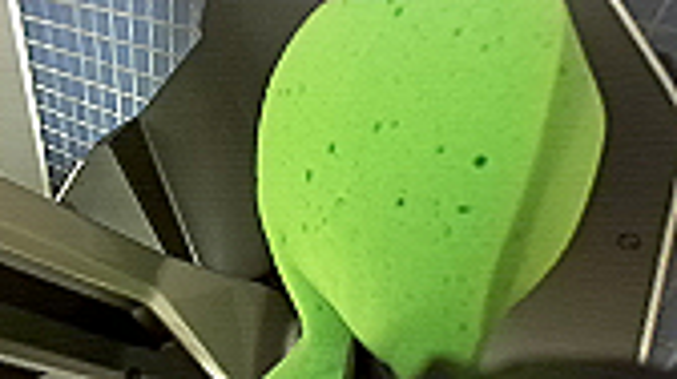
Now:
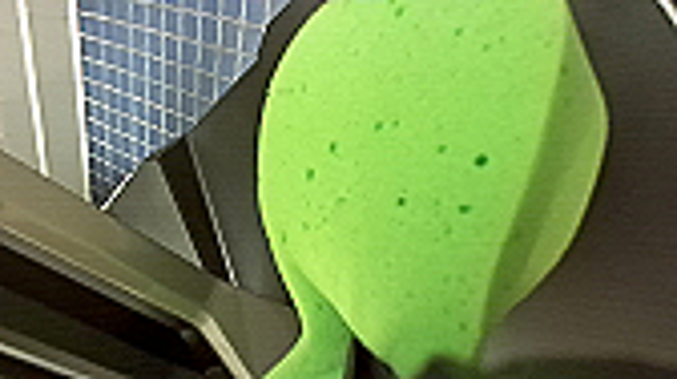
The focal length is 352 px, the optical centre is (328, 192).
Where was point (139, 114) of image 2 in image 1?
[90, 99]
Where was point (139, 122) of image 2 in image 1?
[92, 108]
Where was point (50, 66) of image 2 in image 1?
out of view
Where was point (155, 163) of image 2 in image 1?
[106, 147]
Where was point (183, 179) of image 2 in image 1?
[137, 163]
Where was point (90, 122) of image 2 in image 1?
[42, 111]
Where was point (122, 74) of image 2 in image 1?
[72, 58]
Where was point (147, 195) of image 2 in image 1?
[100, 181]
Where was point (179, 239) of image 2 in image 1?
[138, 224]
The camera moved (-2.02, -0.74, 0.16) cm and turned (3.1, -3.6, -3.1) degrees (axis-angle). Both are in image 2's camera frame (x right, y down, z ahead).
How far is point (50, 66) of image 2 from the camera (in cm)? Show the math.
Same point in image 1: out of view, so can't triangulate
Depth by eye ≈ 86.4 cm
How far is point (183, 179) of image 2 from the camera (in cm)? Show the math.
Same point in image 1: (137, 163)
Lens distortion: small
Without the rotation = (137, 163) rotated by (-3.1, 3.6, 3.1) degrees = (167, 173)
Disparity in x = 167 − 183 = -16 px
Pixels from centre = 167 − 328 = -161 px
Depth = (focal length × move right − pixels from centre × move ahead) / disparity = (352 × (-2.02) − (-161) × 0.16) / (-16) = (-711.04 − (-25.76)) / (-16) = -685.28 / (-16) = 42.8 cm
